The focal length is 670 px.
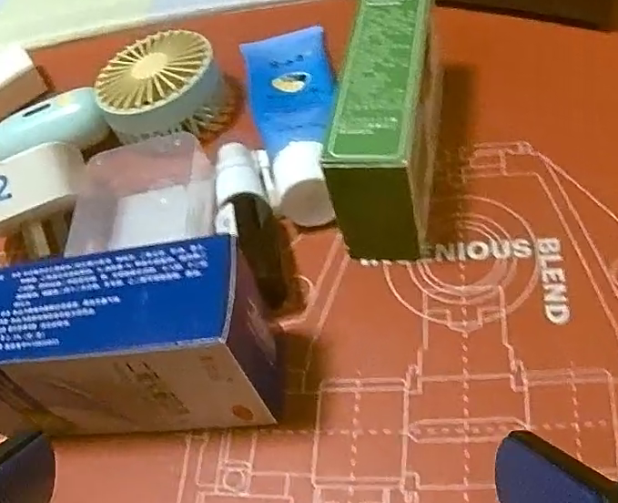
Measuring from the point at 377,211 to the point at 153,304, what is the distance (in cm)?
9.0

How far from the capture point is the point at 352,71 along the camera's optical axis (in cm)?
25.4

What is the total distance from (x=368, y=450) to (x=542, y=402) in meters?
0.063

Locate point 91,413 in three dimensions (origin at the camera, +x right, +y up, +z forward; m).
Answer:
(-0.077, -0.057, 0.227)

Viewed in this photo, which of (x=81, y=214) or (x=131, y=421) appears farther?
(x=81, y=214)

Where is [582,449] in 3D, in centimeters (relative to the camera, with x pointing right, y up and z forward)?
(9.2, -6.5, 20.8)

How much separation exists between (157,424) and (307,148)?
0.123 meters

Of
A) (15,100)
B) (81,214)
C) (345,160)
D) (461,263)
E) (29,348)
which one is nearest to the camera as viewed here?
(29,348)

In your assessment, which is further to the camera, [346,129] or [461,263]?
[461,263]

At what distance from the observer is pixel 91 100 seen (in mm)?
328

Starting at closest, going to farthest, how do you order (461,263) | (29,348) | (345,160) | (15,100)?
(29,348) → (345,160) → (461,263) → (15,100)

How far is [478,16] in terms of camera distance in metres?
0.345

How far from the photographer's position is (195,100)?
0.317 metres

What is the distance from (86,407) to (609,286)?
0.196m

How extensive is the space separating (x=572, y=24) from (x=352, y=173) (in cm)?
18.5

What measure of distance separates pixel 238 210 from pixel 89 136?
11.3cm

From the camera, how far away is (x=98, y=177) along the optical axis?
297 mm

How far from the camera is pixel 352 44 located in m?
0.264

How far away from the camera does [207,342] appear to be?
18.9 cm

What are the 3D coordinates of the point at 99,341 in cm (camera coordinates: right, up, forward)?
(-6.2, -2.7, 19.5)

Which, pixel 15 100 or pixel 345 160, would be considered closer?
pixel 345 160

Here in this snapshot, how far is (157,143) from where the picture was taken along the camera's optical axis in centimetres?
29.5

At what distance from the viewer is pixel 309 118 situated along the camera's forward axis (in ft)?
0.965
